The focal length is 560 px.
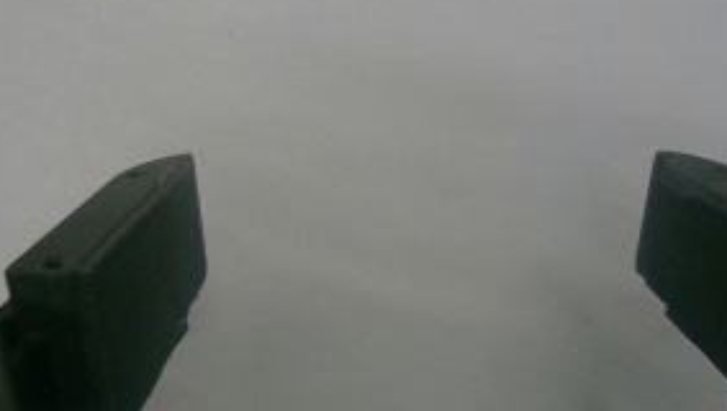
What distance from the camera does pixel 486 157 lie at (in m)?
0.14

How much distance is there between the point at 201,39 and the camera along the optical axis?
15.3 cm

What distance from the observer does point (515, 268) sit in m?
0.12

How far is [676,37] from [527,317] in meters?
0.10

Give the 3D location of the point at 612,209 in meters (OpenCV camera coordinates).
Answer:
(0.059, 0.001, 0.129)

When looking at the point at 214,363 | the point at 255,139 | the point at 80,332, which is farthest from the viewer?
the point at 255,139

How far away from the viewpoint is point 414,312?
117 millimetres

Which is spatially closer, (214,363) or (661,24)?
(214,363)

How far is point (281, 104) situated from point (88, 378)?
9.2 cm

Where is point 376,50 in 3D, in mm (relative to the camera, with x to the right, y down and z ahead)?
(4, -43, 152)

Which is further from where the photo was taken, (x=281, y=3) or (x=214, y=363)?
(x=281, y=3)

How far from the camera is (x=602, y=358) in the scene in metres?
0.11

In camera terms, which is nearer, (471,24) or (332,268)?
(332,268)

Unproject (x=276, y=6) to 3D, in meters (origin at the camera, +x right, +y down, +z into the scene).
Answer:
(-0.025, -0.058, 0.160)

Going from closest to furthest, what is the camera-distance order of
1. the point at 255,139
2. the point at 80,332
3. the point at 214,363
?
the point at 80,332 < the point at 214,363 < the point at 255,139

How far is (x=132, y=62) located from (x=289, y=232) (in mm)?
67

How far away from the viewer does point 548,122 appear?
0.463ft

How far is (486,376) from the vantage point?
0.11 metres

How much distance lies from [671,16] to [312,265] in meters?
0.13

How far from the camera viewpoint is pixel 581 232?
126 mm

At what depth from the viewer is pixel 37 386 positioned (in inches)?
2.44

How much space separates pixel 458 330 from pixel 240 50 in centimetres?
9.4

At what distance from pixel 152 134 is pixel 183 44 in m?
0.03
